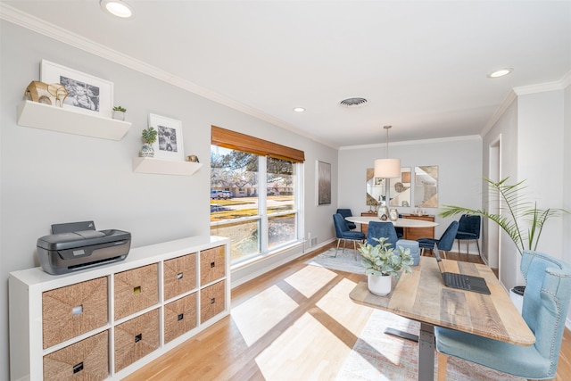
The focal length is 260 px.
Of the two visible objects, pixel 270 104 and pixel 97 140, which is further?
pixel 270 104

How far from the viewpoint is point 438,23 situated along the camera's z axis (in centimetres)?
171

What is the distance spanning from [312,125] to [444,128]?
234 cm

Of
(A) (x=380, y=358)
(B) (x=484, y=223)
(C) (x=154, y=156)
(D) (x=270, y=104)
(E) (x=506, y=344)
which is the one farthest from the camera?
(B) (x=484, y=223)

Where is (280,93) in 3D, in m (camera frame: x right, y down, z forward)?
(-0.06, -1.12, 3.00)

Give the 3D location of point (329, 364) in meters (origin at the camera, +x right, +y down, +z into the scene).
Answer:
(0.33, 1.30, 1.96)

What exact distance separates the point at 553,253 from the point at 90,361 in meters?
4.10

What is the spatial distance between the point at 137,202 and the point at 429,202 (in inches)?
219

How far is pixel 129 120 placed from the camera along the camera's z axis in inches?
88.5

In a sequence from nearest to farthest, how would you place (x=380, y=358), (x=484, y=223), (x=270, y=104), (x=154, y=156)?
(x=380, y=358), (x=154, y=156), (x=270, y=104), (x=484, y=223)

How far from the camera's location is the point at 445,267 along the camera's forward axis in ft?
6.70

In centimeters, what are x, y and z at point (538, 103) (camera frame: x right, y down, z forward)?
(264, -91, 272)

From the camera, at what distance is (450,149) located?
5.48 meters

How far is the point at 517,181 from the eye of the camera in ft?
9.34

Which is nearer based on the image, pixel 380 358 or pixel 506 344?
pixel 506 344

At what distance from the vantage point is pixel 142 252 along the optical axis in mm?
2109

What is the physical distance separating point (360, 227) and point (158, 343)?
16.0 ft

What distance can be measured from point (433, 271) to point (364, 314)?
103 centimetres

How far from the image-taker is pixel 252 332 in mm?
2377

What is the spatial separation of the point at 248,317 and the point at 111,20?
8.85 feet

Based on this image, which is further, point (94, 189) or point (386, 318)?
point (386, 318)

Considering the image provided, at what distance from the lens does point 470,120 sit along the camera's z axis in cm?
413

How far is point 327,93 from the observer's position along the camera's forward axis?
2986 mm
